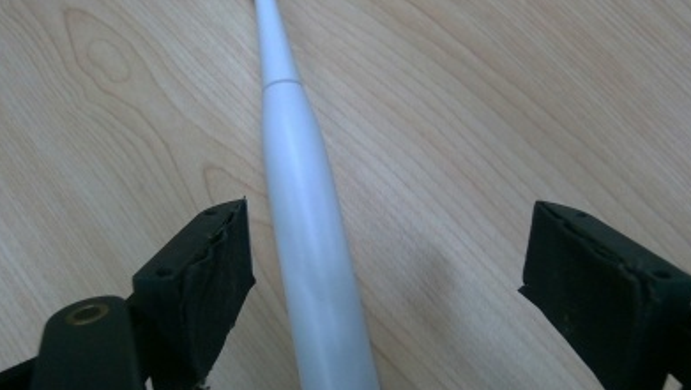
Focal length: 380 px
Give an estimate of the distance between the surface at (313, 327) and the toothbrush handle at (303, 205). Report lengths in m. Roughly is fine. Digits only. 0.04
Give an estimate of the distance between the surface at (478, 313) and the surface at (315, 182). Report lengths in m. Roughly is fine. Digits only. 0.08
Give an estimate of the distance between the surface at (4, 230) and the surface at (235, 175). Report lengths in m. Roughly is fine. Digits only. 0.09
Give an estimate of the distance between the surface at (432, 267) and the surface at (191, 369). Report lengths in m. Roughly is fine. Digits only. 0.10
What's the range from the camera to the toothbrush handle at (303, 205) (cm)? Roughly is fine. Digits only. 13
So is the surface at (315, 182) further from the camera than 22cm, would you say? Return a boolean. False
